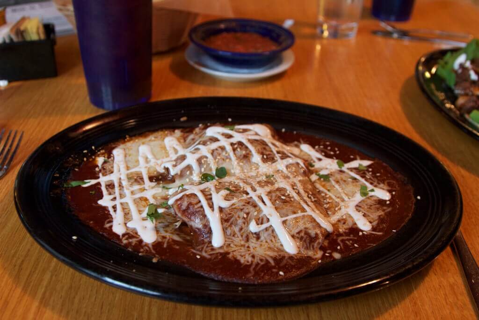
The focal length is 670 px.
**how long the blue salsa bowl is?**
0.135 metres

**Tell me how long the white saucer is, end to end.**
0.131 metres

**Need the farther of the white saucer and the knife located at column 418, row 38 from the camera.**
the knife

